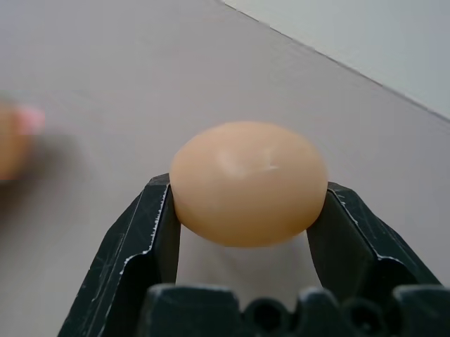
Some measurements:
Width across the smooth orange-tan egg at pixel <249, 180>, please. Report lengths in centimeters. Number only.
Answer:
4.4
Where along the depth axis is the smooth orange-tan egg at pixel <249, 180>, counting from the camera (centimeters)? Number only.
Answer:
7.1
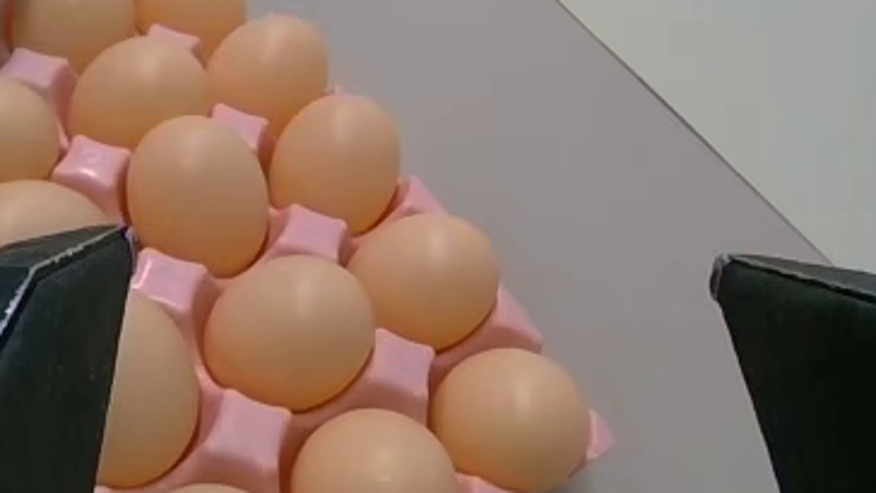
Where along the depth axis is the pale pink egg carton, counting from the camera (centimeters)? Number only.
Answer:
22.2
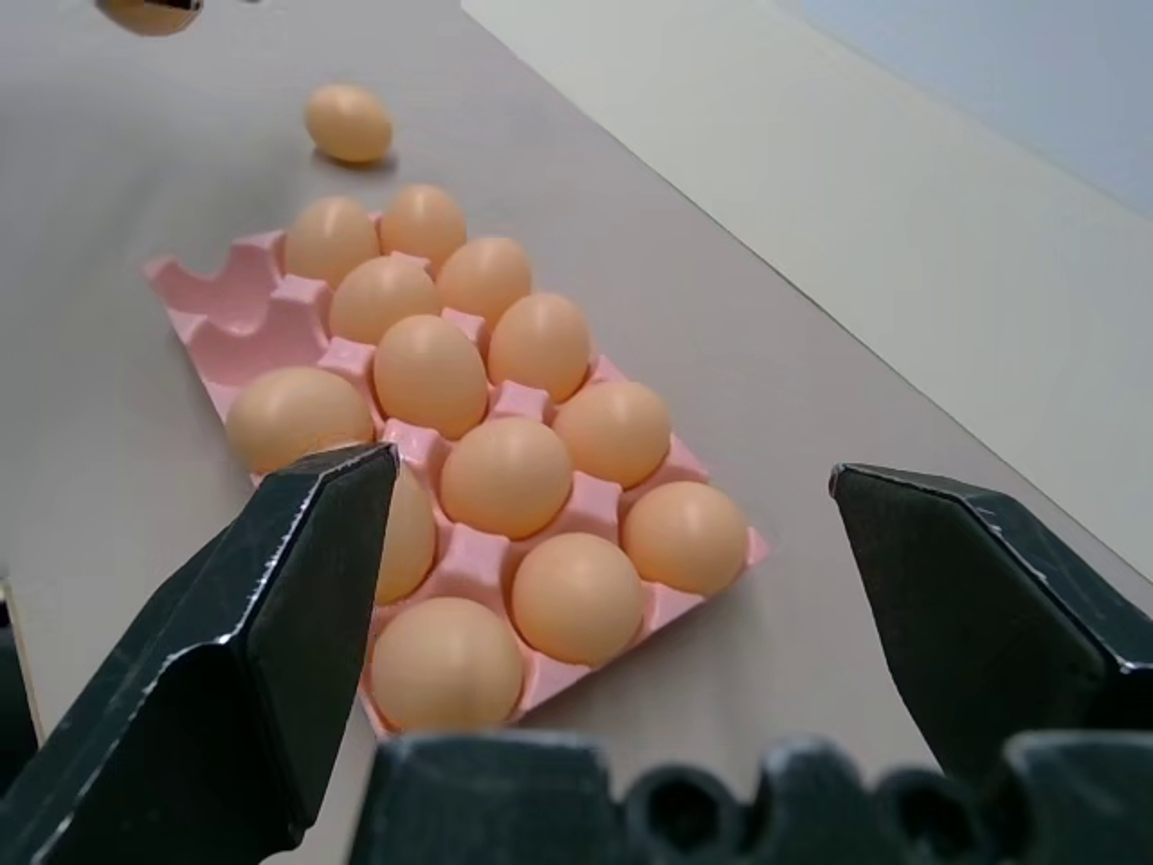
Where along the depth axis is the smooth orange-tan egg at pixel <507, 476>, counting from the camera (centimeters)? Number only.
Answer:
22.3
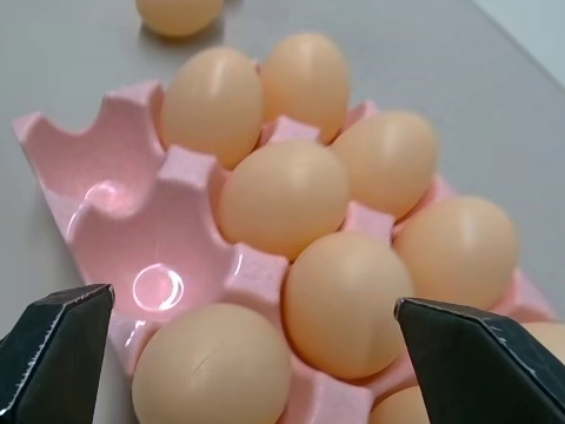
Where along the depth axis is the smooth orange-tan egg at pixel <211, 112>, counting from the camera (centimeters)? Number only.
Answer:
16.6
